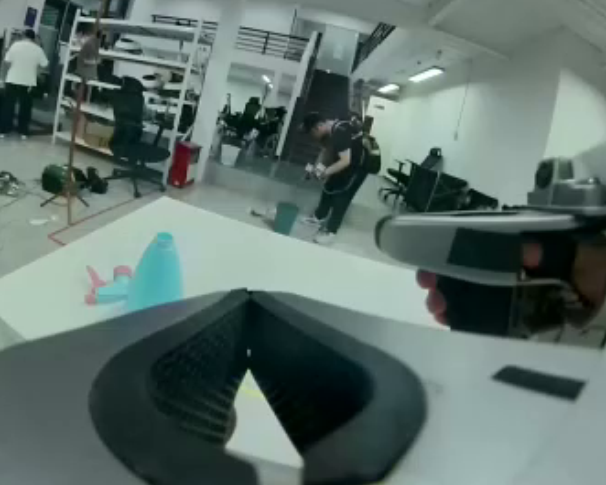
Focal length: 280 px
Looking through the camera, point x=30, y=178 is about 1.9 m away.
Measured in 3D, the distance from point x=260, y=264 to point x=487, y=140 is 4.0 m.
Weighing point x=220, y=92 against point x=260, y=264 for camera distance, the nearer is point x=260, y=264.
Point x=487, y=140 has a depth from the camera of 3.4 m.
